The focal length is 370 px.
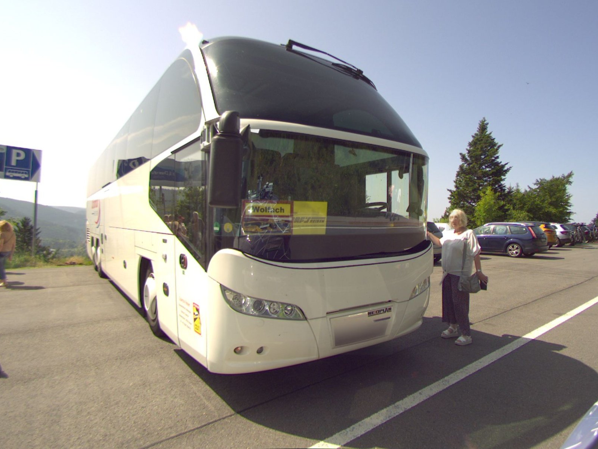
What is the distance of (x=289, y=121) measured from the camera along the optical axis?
9.61 ft

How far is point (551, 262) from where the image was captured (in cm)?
1385

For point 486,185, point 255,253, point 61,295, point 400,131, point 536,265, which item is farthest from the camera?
point 486,185

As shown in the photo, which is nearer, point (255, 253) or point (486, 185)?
point (255, 253)

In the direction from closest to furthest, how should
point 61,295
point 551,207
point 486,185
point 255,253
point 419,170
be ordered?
point 255,253 < point 419,170 < point 61,295 < point 486,185 < point 551,207

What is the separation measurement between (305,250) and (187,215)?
1.53 metres

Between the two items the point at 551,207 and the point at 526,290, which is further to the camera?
the point at 551,207

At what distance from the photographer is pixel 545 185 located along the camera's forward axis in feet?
182

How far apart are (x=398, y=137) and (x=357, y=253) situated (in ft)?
3.84

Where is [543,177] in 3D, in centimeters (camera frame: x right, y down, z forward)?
(3830, -703, 5685)

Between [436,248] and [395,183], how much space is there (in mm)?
1041

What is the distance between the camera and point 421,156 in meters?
3.79

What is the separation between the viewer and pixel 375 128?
3334 millimetres

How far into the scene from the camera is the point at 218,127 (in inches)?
110

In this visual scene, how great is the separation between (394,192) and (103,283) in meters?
7.62

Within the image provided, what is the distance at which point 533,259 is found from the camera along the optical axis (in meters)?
14.8

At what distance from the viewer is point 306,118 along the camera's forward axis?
2.82 meters

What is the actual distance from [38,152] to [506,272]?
57.0 feet

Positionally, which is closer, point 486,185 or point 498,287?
point 498,287

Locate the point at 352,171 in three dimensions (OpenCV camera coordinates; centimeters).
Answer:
(75, -71, 516)

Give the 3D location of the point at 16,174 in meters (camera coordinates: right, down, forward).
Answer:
(-10.63, -1.83, 14.26)

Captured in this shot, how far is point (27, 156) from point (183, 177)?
45.5ft

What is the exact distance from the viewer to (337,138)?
307 cm
